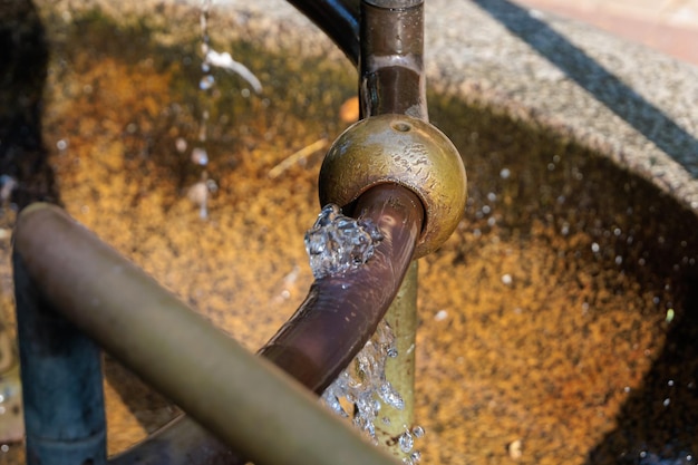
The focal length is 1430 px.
For my lab report, what is the width of the brass ball joint? Measure in centimeters. Tell me briefly. Answer: Close to 6.8 centimeters.
distance from camera to the brass ball joint? Measure in centimeters. Tell me briefly. Answer: Around 67.3 centimeters.
